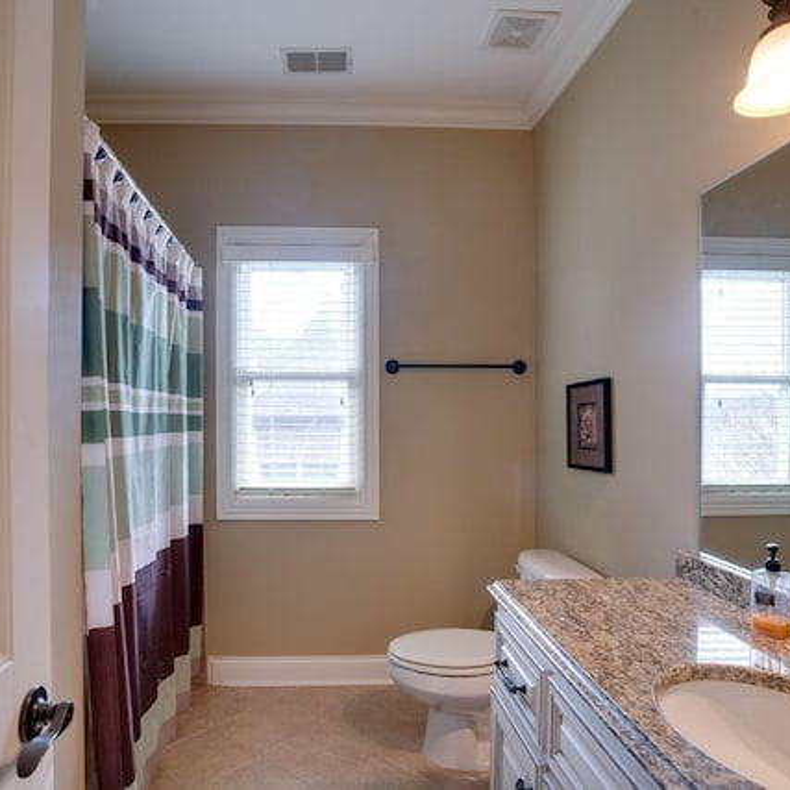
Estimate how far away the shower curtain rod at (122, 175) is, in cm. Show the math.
Endpoints: (84, 116), (172, 242)
Physical size ≈ 43.0 cm
Size in the image = √((172 − 84)² + (242 − 116)²) = 154 px
Focal length ≈ 580 px
Depth = focal length × physical size / size in the image = 580 × 43.0 / 154 = 161.9 cm
